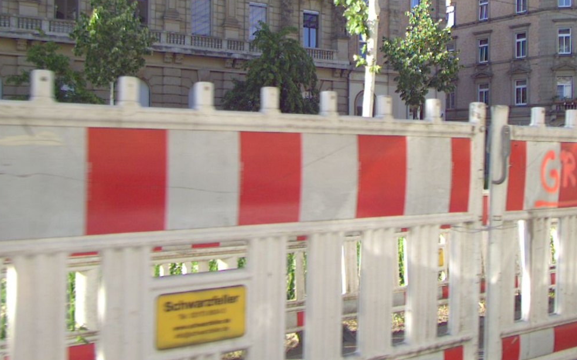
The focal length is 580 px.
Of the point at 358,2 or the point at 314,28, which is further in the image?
the point at 314,28

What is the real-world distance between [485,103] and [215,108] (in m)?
29.4

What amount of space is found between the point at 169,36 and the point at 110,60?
15.9 m

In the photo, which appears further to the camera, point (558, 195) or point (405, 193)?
point (558, 195)

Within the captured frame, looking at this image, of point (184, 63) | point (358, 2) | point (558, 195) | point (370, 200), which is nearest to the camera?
point (370, 200)

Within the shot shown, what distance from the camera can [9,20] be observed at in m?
24.6

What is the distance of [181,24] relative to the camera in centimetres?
2928

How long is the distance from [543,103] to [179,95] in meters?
31.5

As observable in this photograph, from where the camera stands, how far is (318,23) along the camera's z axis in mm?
33403

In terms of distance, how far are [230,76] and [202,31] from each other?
3693mm

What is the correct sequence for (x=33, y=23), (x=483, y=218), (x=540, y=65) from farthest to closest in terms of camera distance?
(x=540, y=65), (x=33, y=23), (x=483, y=218)

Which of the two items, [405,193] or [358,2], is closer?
[405,193]

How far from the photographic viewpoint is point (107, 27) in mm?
13345

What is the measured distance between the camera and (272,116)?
2623 cm

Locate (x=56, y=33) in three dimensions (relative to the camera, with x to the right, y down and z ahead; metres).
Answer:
(-10.44, -6.34, 25.45)

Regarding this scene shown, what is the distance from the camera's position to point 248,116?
104 feet

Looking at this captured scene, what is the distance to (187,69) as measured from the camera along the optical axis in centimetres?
2939

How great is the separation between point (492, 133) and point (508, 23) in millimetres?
9060

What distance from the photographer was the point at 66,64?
21432 mm

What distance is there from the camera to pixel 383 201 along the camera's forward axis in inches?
73.8

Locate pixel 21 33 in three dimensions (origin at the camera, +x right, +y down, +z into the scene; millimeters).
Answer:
(-11712, -6155, 24838)

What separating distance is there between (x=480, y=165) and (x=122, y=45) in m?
40.6

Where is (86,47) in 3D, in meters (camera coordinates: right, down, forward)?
(-4.78, -3.00, 13.42)
